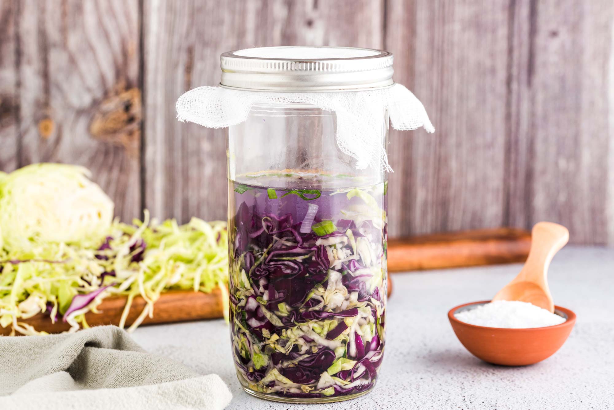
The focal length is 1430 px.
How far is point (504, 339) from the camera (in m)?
0.78
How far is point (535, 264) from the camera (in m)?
0.83
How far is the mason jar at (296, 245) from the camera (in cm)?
73.3
